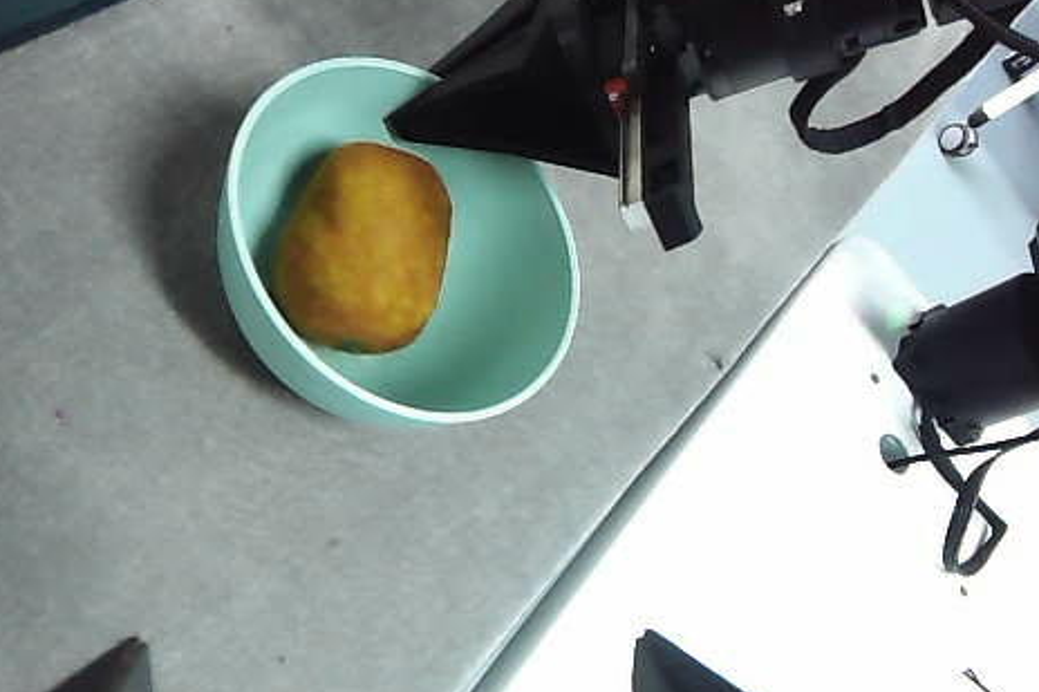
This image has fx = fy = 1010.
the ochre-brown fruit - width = 0.05m
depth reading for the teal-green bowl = 0.33m
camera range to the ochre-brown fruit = 0.31m
